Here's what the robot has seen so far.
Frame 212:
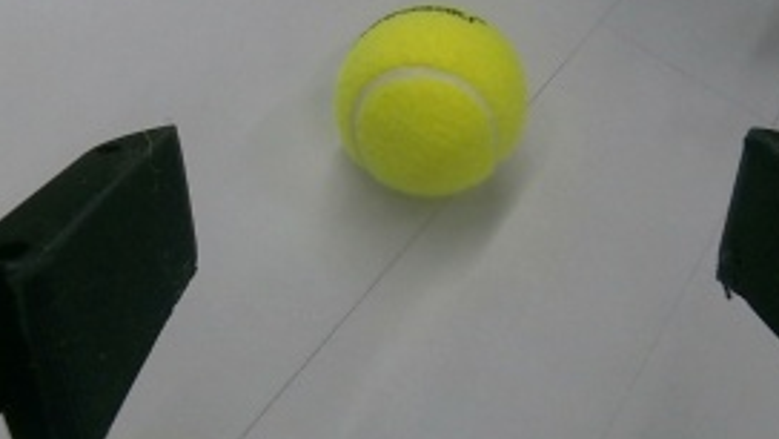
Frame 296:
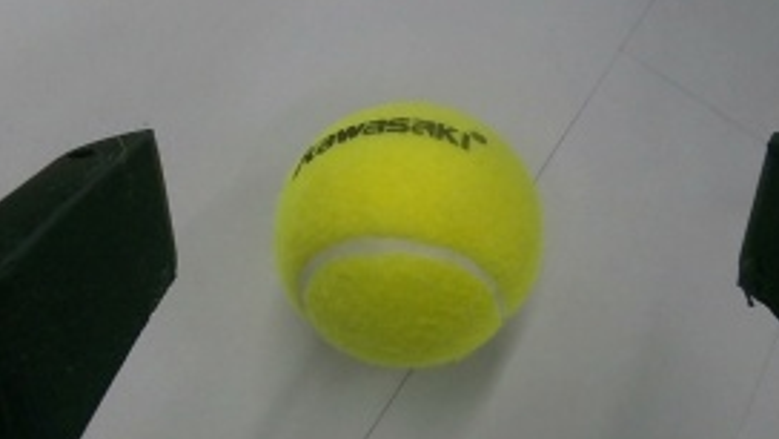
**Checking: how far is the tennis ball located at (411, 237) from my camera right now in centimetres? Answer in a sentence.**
It's about 12.8cm away.

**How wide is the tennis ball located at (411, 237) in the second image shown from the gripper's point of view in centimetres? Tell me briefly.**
Roughly 6.1cm.

